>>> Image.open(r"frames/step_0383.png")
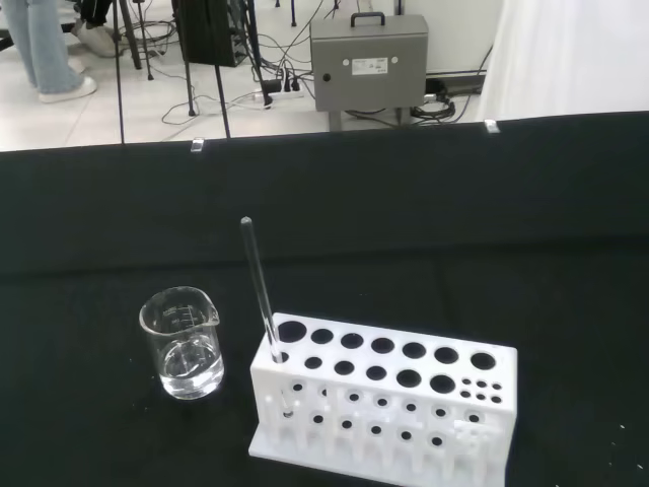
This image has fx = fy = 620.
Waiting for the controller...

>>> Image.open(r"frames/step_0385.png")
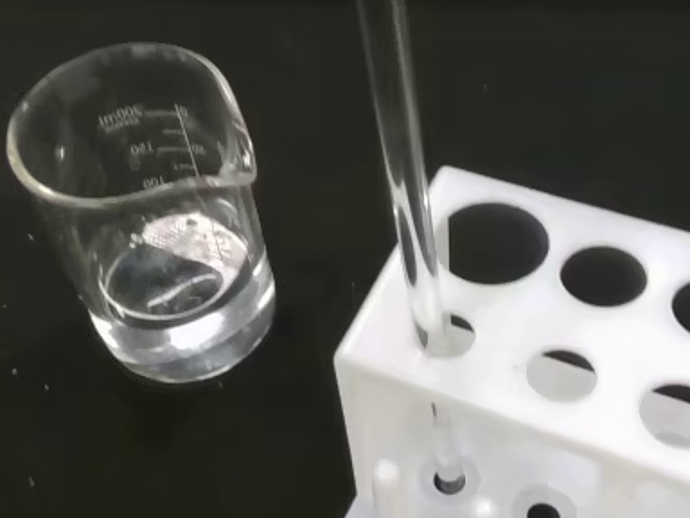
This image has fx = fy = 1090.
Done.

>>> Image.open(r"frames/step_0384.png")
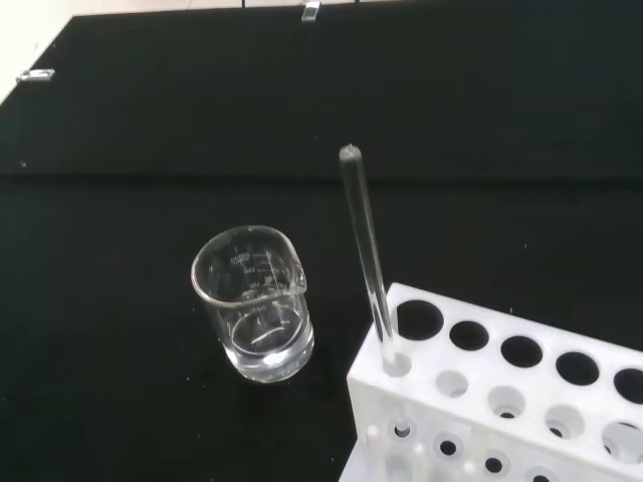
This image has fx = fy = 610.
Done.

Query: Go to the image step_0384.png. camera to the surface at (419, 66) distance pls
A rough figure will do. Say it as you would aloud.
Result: sixty-eight centimetres
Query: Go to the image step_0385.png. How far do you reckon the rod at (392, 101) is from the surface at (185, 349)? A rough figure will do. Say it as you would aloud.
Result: eighteen centimetres
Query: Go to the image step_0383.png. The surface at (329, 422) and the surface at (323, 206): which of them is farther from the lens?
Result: the surface at (323, 206)
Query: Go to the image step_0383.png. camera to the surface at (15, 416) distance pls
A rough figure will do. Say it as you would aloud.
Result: sixty-three centimetres
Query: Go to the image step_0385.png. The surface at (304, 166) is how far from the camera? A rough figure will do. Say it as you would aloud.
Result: forty-four centimetres
